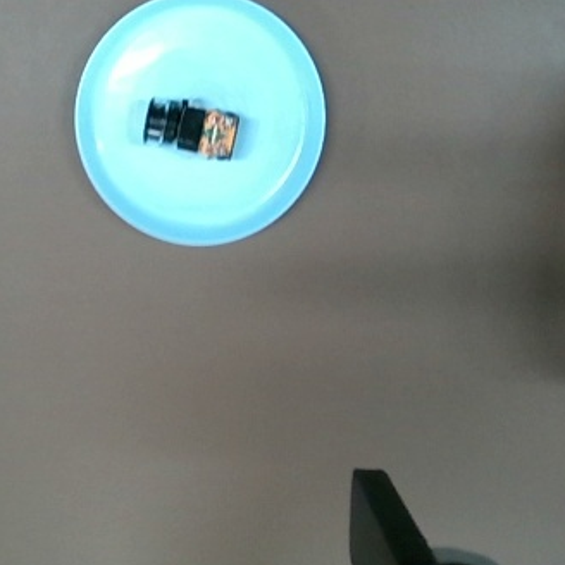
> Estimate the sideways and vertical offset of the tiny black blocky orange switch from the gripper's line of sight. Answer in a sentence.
Go 0.8 cm to the right and 12.4 cm up.
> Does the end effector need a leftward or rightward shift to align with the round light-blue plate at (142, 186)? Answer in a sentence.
Pretty sure it's left.
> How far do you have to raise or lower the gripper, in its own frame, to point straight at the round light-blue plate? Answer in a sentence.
Jog 8.3 cm up.
